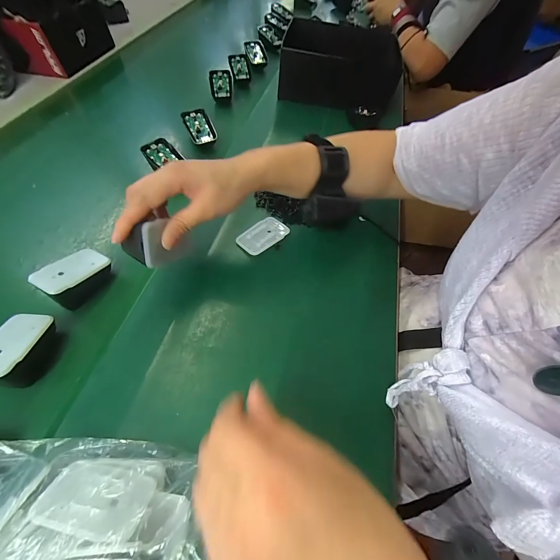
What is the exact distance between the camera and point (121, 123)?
2.108 ft

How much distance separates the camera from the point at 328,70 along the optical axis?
49.8cm

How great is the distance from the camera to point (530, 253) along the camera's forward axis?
190 mm

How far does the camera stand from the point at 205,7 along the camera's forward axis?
2.569 feet

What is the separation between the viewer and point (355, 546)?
0.368 feet

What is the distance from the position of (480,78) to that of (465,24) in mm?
292

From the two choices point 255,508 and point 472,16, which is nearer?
point 255,508

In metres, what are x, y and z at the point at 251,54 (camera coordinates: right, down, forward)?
(-0.066, -0.512, 0.613)

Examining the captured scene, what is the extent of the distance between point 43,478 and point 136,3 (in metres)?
1.23

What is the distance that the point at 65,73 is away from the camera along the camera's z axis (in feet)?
1.78

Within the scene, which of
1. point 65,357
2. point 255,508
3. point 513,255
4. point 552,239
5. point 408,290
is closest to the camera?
point 255,508

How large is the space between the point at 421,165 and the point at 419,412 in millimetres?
264

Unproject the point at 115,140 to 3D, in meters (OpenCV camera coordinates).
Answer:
(-0.385, -0.327, 0.631)

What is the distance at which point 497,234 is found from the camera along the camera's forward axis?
0.716 ft

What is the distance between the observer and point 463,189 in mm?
279

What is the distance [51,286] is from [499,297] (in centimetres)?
40.0

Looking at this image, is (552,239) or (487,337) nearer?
(552,239)

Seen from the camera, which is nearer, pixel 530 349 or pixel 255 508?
pixel 255 508

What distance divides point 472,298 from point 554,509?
130mm

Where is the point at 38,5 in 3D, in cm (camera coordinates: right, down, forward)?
(-45.8, -52.1, 51.3)

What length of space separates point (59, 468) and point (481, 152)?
0.43 meters

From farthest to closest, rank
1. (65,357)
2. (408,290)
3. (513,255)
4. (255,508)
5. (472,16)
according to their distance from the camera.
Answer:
(472,16), (408,290), (65,357), (513,255), (255,508)

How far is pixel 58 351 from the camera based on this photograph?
283 millimetres
